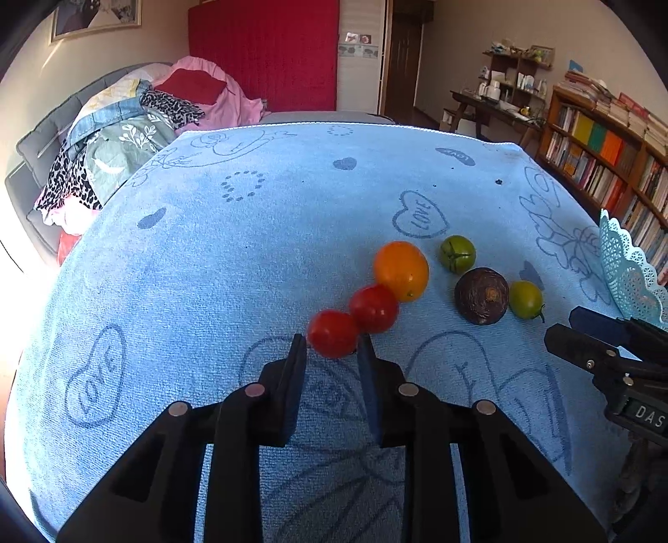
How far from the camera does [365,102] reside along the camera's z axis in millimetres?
2708

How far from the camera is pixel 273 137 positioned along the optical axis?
0.359 m

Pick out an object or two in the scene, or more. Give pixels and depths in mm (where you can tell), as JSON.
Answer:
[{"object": "orange fruit", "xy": [401, 269], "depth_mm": 151}, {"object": "grey sofa", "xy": [37, 146]}, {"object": "small red tomato", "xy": [332, 333], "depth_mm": 125}, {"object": "blue towel", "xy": [208, 251], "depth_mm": 186}]

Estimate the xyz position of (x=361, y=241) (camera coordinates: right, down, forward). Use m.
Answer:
(0.024, -0.027, 0.203)

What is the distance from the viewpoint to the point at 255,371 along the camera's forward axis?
12.8 cm

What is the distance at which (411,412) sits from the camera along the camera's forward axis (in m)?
0.067

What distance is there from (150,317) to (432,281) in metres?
0.203

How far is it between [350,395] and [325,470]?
4.3 centimetres

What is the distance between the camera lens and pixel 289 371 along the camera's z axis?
0.085 m

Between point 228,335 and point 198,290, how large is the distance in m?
0.044

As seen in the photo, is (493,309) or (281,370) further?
(493,309)

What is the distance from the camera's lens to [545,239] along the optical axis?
0.226m

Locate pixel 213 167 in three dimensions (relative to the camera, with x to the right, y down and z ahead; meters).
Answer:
(-0.153, -0.140, 0.286)

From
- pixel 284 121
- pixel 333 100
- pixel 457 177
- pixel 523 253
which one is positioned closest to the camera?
pixel 523 253

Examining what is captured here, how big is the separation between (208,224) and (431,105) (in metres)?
4.783

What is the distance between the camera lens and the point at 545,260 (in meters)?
0.203

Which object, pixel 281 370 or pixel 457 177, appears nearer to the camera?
pixel 281 370

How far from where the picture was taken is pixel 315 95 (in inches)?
93.23
